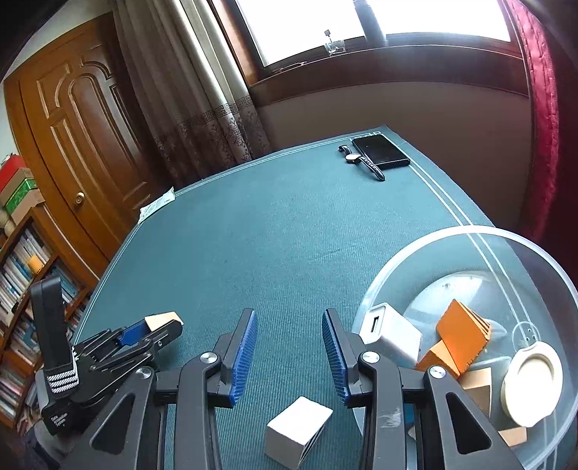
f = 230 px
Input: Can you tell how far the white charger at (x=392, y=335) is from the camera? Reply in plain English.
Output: 0.115 m from the camera.
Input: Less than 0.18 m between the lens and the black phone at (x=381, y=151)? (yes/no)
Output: No.
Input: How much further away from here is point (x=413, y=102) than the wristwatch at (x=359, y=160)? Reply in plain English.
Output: 0.113 m more distance.
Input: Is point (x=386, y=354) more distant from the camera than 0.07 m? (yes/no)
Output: Yes.
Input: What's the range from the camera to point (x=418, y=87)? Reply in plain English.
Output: Somewhere near 0.464 m.
